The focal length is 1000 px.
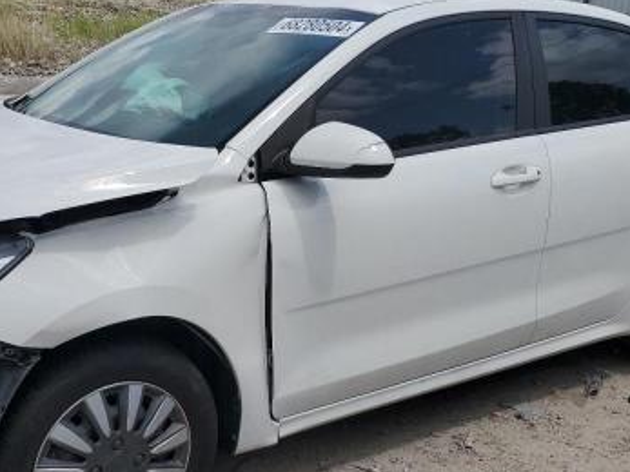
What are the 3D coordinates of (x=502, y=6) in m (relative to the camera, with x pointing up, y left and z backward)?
(0.90, -0.73, -4.03)

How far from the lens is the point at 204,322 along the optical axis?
3051mm

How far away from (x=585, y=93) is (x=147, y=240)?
2117 millimetres

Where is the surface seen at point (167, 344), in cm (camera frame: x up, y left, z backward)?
(-33, 46, -308)

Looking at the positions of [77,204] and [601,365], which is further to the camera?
[601,365]

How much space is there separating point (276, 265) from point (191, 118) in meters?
0.60

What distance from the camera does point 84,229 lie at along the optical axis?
2885 millimetres

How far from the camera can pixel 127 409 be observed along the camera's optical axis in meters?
2.94

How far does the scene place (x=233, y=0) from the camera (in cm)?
431

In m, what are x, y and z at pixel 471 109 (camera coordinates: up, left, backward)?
(0.47, -0.58, -3.80)

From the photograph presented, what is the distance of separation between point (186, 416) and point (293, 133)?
971mm

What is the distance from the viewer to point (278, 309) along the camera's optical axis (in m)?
3.23

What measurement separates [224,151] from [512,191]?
122 centimetres

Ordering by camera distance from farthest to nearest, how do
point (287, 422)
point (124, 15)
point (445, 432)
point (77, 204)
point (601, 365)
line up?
point (124, 15), point (601, 365), point (445, 432), point (287, 422), point (77, 204)

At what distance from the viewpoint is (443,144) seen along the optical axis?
12.1 ft

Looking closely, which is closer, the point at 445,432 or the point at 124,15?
the point at 445,432

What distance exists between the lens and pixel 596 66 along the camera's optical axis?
169 inches

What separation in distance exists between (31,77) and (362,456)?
29.3 ft

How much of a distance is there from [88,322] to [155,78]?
1.27 m

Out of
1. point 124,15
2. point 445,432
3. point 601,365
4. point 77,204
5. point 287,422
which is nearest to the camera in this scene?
point 77,204

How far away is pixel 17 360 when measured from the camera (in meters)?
2.71

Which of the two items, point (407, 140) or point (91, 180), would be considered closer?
point (91, 180)

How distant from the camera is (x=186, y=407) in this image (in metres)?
3.06
